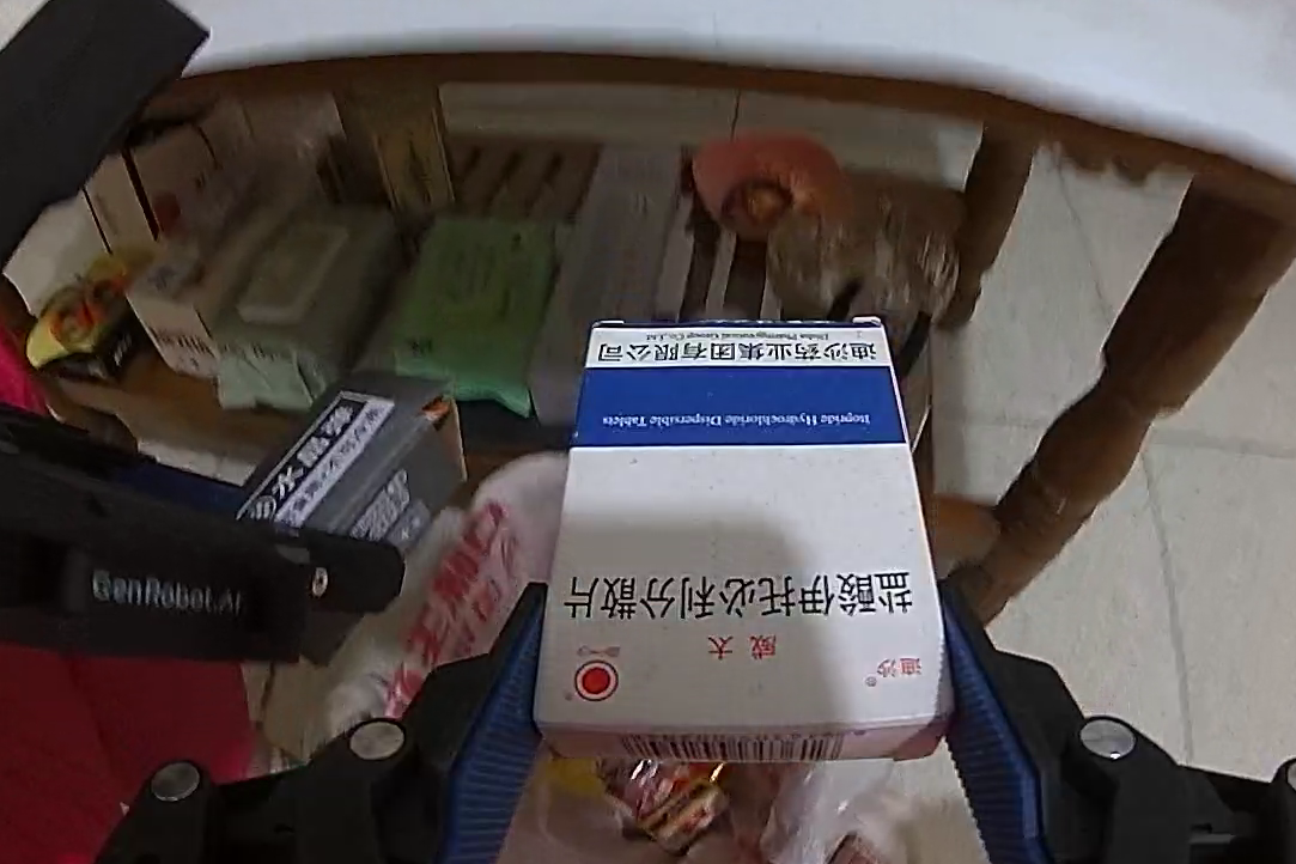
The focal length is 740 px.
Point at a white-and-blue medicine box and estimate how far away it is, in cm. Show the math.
Location: (742, 559)
Edge pixels: (557, 541), (928, 541)
Apparent size = 928 - 557 = 371 px
Real size ≈ 6.0 cm
Depth = focal length × real size / apparent size = 740 × 6.0 / 371 = 12.0 cm
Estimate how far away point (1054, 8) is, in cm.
17.2
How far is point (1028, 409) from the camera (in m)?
0.760
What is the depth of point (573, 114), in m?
0.976
